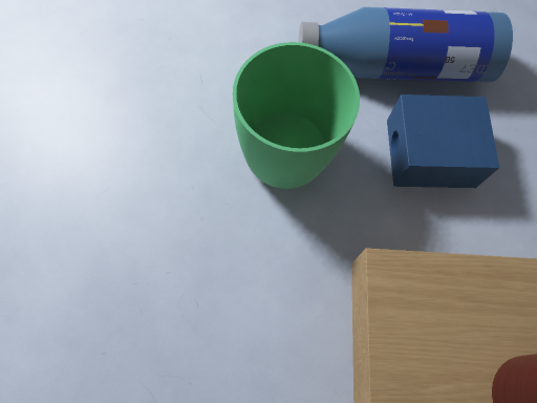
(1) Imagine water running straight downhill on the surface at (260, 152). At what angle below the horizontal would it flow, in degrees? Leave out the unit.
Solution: 87
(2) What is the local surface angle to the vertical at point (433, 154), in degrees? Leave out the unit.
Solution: 90
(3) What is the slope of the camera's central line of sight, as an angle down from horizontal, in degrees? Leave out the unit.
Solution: 69
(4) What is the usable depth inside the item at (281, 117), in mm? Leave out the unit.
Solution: 76
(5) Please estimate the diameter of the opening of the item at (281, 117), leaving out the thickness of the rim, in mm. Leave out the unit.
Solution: 79
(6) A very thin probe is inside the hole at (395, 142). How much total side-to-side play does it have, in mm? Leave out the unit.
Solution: 19
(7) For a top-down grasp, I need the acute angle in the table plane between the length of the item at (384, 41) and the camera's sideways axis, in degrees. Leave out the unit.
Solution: 0
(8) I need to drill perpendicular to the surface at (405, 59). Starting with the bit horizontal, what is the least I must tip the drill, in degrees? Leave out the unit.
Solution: 27
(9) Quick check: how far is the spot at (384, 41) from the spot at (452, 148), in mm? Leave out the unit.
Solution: 98
